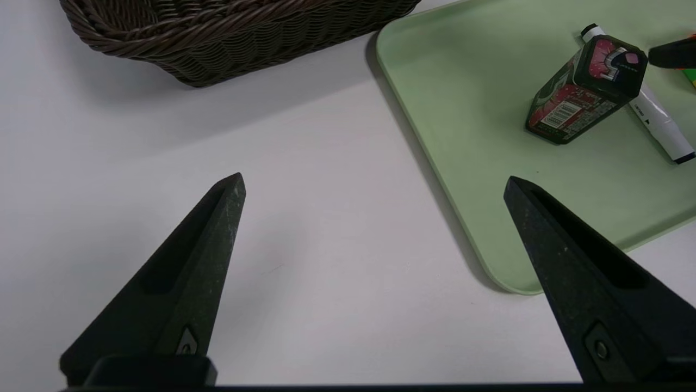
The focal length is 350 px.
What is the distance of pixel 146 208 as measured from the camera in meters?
0.277

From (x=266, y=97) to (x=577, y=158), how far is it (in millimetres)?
282

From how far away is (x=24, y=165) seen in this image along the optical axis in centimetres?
28.3

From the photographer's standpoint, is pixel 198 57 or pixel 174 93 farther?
pixel 174 93

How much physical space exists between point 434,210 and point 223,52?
20.6 cm

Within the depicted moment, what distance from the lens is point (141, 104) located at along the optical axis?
0.998 feet

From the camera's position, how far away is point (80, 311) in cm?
25.2

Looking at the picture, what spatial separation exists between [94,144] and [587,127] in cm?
40.3

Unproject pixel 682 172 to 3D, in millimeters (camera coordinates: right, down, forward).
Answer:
(298, -23, 308)

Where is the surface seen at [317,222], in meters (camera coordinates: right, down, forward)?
(-0.024, 0.020, 0.281)

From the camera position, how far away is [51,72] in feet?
1.016

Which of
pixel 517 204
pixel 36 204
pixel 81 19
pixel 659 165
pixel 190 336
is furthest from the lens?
pixel 659 165

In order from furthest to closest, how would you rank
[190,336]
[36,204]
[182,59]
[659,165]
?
1. [659,165]
2. [36,204]
3. [182,59]
4. [190,336]

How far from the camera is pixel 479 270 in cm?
27.6

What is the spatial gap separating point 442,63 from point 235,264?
258 mm

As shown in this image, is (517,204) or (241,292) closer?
(517,204)

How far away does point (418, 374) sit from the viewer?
0.824 feet

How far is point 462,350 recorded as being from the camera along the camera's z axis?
0.257m

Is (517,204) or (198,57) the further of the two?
(198,57)

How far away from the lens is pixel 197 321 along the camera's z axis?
8.2 centimetres

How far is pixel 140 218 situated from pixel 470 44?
1.095 feet

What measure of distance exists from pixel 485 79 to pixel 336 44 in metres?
0.144

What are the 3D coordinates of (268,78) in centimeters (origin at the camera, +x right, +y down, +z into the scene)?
(-7.1, -10.9, 31.9)
